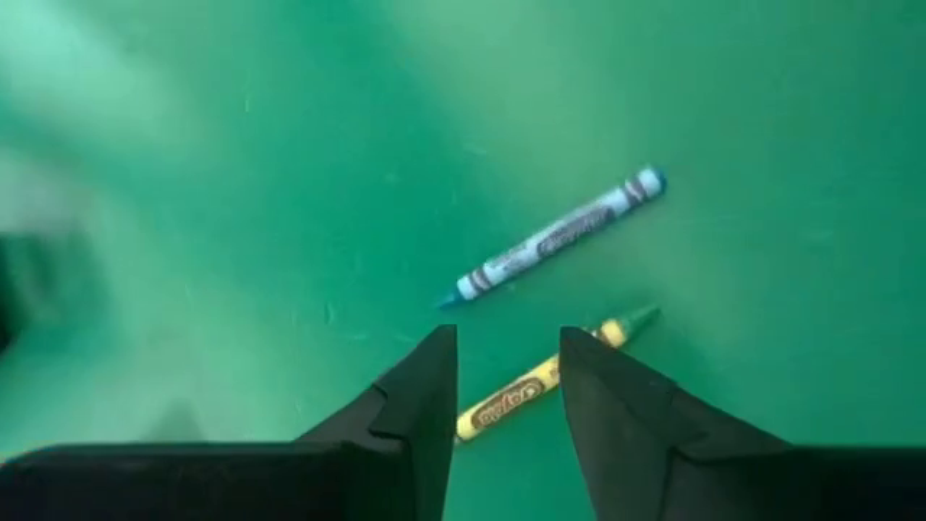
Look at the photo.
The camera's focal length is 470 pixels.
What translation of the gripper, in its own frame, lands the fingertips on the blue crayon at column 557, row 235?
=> right: 0.8 inches; up: 0.3 inches; forward: 2.4 inches
